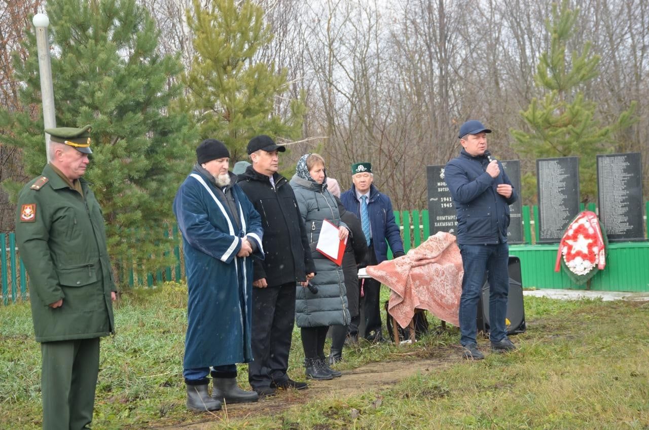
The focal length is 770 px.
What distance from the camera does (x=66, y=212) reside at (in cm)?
438

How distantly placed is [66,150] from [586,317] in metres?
7.15

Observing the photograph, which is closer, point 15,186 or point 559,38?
point 15,186

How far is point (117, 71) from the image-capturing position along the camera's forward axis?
38.3 feet

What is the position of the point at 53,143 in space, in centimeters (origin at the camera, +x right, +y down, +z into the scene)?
(-160, -42, 453)

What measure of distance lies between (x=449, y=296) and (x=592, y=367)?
235cm

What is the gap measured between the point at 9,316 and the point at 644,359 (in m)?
8.89

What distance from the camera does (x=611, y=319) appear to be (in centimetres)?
922

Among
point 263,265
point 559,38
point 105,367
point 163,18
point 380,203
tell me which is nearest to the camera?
point 263,265

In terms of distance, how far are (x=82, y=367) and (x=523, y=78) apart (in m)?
26.7

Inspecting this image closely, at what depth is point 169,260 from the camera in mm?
12297

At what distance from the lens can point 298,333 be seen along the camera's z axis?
9023 millimetres

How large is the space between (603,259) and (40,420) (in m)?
10.2

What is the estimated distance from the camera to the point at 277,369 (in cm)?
588

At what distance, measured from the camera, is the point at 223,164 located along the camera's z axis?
17.9ft

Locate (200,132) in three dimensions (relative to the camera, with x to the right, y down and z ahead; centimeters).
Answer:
(-214, -142, 1321)

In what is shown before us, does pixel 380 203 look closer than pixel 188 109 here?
Yes

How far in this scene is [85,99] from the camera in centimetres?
1138

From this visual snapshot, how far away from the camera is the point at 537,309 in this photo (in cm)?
1055

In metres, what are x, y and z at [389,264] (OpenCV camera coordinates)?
(0.66, 0.50, 7.75)

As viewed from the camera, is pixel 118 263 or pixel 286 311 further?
pixel 118 263

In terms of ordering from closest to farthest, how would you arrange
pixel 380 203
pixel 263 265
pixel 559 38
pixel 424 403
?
pixel 424 403 < pixel 263 265 < pixel 380 203 < pixel 559 38

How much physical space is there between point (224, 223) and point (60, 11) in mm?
7863
